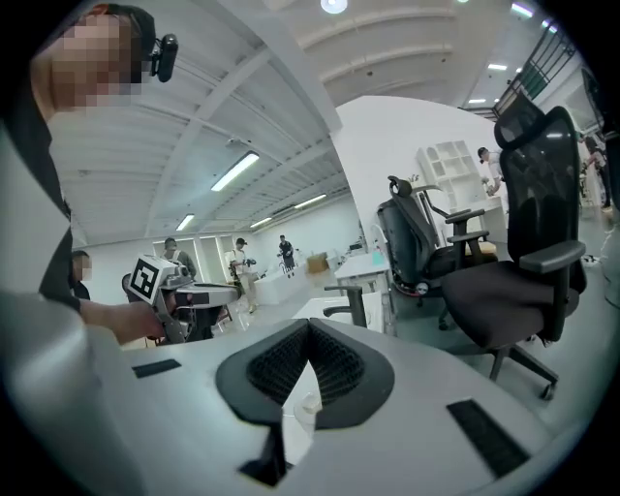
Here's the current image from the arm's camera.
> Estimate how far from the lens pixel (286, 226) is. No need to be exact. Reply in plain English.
The range from the camera to pixel (286, 226) is 5.3 m.
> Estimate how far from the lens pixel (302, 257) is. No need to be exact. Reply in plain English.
The range from the camera to pixel (302, 257) is 5.3 m.
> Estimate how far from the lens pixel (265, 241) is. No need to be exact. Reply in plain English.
The range from the camera to pixel (265, 241) is 5.5 m.
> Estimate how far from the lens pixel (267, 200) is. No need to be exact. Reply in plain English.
The range from the camera to pixel (267, 200) is 4.5 m.
